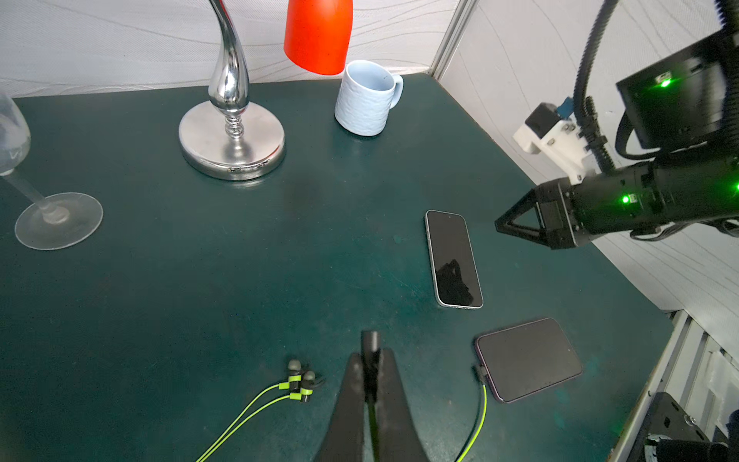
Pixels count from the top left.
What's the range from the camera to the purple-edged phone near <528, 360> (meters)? The camera is 0.341 meters from the purple-edged phone near <528, 360>.
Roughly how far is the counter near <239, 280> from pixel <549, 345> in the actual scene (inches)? It comes to 16.5 inches.
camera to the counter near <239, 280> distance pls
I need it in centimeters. 30.0 centimeters.
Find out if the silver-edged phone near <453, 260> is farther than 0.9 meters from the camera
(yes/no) no
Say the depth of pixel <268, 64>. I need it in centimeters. 49.0 centimeters or so.
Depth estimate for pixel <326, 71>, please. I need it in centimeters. Looks like 31.9 centimeters.
